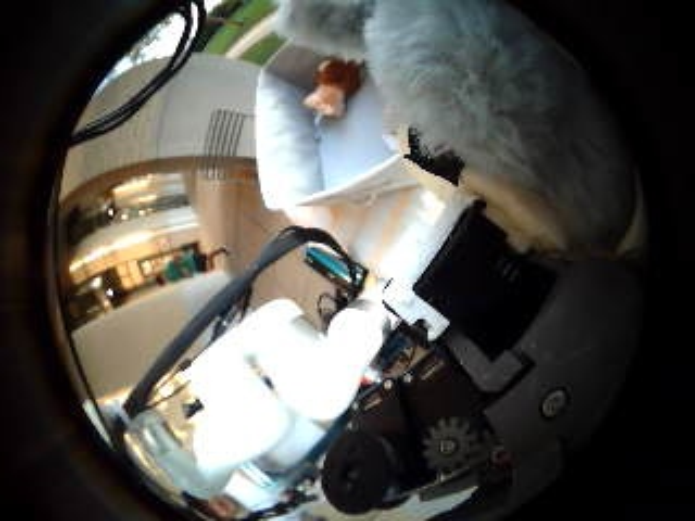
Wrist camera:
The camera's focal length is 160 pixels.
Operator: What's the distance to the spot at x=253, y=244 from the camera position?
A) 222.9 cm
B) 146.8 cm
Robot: A
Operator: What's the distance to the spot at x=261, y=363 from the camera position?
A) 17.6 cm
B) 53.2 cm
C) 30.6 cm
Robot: A
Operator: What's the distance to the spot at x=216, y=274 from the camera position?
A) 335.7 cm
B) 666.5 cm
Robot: A
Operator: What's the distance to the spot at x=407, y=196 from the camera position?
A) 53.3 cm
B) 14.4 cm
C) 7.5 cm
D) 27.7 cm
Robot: D
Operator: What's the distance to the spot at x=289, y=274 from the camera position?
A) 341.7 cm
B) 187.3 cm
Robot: B
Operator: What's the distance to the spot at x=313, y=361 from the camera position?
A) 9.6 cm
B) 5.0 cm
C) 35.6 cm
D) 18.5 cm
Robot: D
